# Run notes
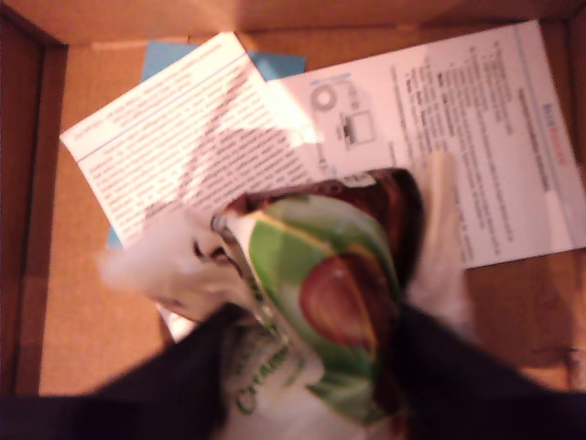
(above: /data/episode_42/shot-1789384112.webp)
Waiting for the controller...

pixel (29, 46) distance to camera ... 15.2 cm
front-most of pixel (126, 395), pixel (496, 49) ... pixel (126, 395)
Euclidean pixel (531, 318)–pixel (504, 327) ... 0.9 cm
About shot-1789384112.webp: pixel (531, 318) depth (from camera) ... 13.4 cm
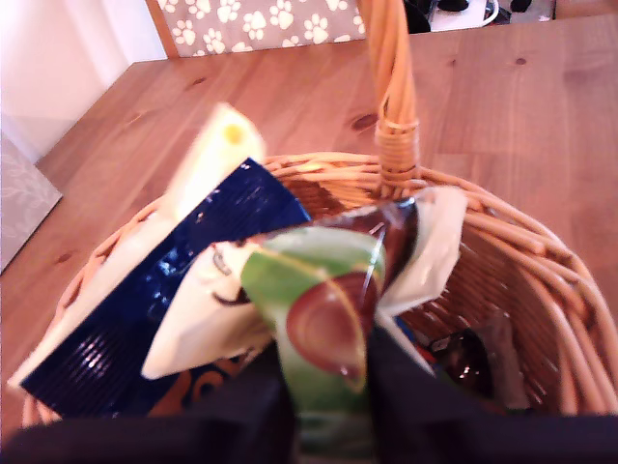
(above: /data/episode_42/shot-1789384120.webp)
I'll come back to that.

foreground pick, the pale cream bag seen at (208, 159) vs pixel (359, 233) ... pixel (359, 233)
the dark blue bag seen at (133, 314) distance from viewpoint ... 14.3 cm
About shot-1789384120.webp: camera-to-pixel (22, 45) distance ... 49.9 cm
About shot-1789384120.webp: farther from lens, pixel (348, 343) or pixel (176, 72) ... pixel (176, 72)
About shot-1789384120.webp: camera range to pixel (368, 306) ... 9.6 cm
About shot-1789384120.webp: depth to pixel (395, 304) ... 12.2 cm
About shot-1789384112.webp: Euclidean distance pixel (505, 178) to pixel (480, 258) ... 2.9 cm
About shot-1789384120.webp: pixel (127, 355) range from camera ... 13.9 cm
